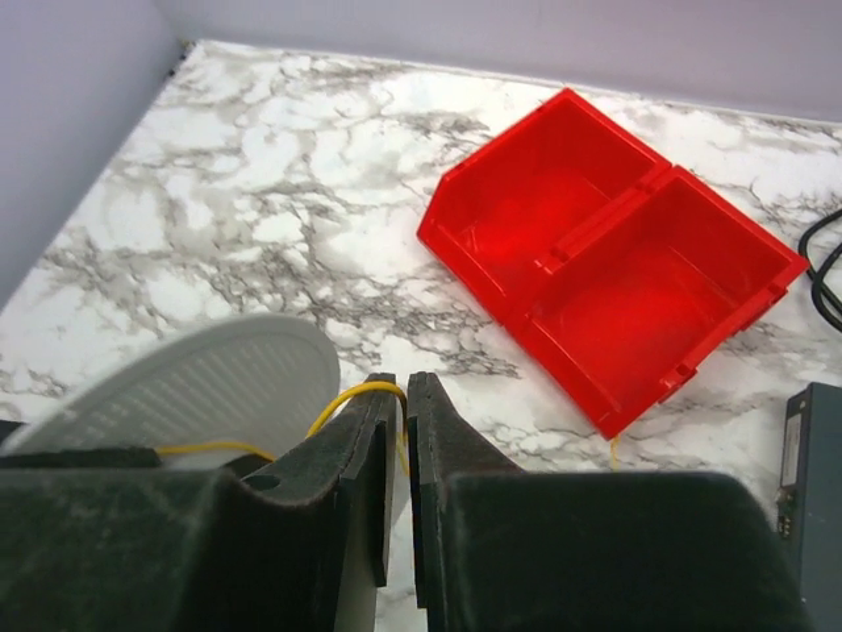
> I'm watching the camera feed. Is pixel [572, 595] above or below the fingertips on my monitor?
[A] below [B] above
[A] below
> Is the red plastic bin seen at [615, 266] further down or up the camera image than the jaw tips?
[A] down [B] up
[B] up
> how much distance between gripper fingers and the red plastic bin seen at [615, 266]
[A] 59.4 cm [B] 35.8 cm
[B] 35.8 cm
